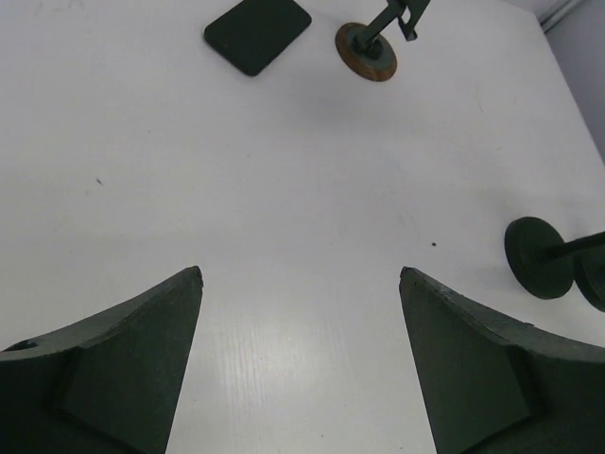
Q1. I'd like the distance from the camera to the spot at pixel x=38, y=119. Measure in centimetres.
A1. around 29.7 centimetres

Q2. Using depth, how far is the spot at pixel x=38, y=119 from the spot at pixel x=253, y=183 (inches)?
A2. around 7.2 inches

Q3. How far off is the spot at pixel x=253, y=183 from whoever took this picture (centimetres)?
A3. around 35.8 centimetres

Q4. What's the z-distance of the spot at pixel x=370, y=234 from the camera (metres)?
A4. around 0.395 metres

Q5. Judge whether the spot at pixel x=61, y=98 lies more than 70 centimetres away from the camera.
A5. no

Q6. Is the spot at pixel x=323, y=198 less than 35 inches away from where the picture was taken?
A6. yes

